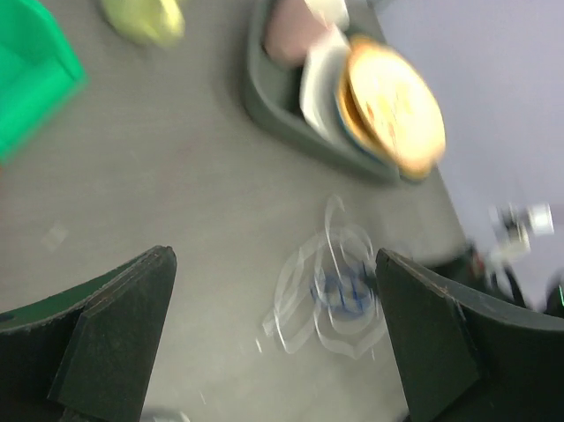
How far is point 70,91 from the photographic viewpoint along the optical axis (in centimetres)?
33.2

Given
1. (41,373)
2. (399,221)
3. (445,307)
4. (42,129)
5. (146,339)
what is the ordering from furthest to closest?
(399,221) > (42,129) > (146,339) > (445,307) > (41,373)

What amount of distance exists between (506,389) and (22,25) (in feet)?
1.35

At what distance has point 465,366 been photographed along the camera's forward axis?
7.8 cm

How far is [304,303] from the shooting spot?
45.0cm

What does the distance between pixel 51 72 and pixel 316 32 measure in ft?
1.04

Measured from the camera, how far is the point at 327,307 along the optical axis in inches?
18.40

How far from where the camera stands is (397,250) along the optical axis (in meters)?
0.58

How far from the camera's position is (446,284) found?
0.327ft

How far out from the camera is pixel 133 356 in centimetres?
10.7

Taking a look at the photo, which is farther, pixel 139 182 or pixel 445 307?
pixel 139 182

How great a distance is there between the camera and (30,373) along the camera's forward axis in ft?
0.21

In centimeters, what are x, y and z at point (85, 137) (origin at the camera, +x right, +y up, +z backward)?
(-20.3, 7.6, -35.5)

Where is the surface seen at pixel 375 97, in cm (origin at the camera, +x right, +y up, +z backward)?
(14.3, 17.4, -52.7)

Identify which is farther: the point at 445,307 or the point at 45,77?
the point at 45,77

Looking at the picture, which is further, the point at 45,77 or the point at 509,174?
the point at 509,174

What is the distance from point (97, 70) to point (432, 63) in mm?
637

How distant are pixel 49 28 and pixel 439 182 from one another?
0.67m

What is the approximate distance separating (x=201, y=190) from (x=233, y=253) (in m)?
0.08

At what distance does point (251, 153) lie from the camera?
1.529 feet

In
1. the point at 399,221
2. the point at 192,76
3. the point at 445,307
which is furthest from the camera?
the point at 399,221

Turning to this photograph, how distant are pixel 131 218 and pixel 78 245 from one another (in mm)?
55

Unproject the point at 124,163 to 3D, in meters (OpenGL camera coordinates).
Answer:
(-0.169, 0.051, -0.370)
